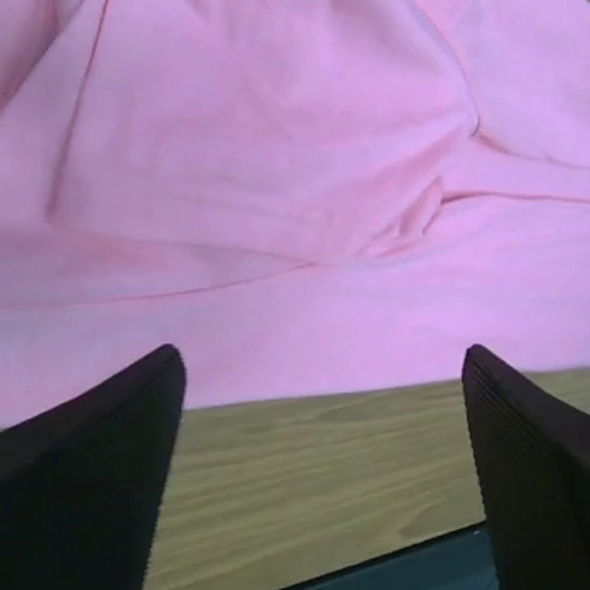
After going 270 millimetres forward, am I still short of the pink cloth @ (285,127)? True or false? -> false
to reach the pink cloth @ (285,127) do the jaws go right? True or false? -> false
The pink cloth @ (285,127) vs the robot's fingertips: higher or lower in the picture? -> higher
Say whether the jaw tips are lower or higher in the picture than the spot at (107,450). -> higher
